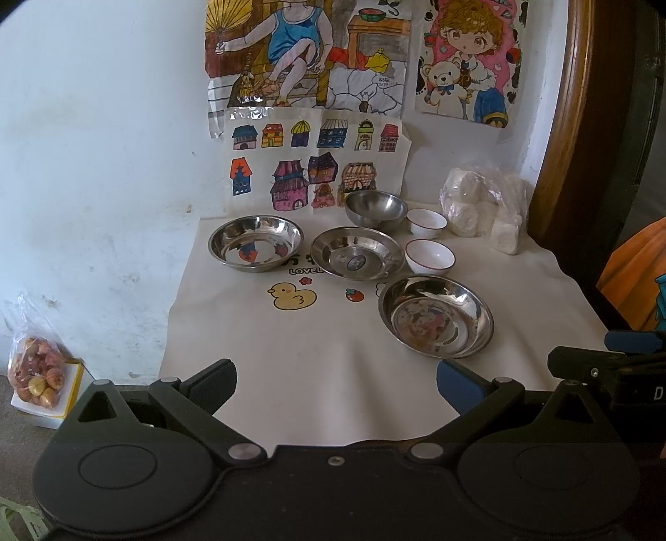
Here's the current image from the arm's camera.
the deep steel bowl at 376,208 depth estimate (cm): 62
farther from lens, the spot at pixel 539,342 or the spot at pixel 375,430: spot at pixel 539,342
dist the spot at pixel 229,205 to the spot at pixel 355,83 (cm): 36
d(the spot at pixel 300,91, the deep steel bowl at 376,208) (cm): 28
